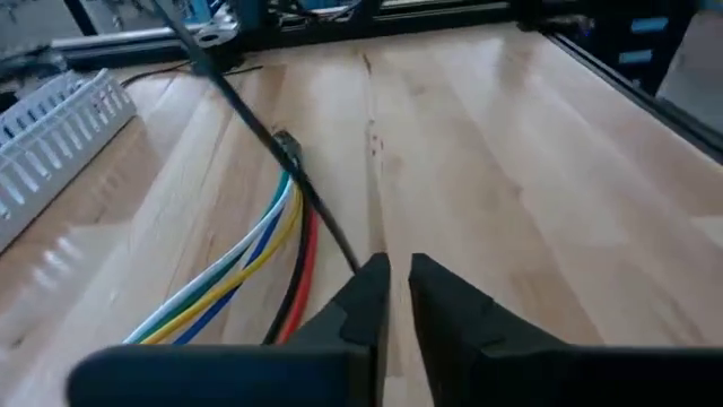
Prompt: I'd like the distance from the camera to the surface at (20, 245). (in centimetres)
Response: 24.8 cm

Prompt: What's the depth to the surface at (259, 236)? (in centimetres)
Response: 22.7 cm

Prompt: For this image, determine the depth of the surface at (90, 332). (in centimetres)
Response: 19.3 cm

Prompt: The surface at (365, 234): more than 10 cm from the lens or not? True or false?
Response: true

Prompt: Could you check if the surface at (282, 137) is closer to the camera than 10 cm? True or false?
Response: false

